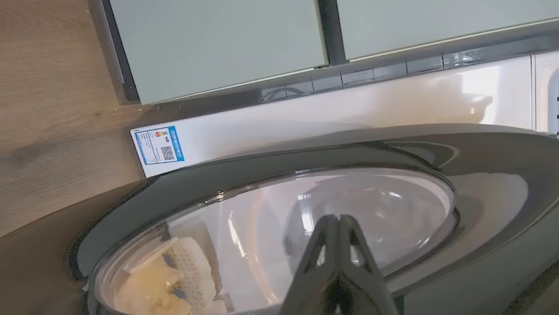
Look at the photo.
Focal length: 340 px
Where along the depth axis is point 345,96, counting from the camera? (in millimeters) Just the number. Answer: 483
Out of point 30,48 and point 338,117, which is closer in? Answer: point 338,117
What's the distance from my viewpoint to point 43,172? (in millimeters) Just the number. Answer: 612
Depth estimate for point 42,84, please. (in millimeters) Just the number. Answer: 637
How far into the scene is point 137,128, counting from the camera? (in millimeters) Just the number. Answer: 711
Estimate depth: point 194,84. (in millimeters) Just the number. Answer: 606
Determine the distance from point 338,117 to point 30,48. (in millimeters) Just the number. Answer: 532
